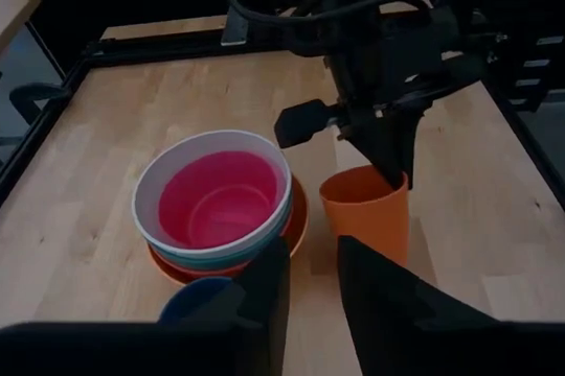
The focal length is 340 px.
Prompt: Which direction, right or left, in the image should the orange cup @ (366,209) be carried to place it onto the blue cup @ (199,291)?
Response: left

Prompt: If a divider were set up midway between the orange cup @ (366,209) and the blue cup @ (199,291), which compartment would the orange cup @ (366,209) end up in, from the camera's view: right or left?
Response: right

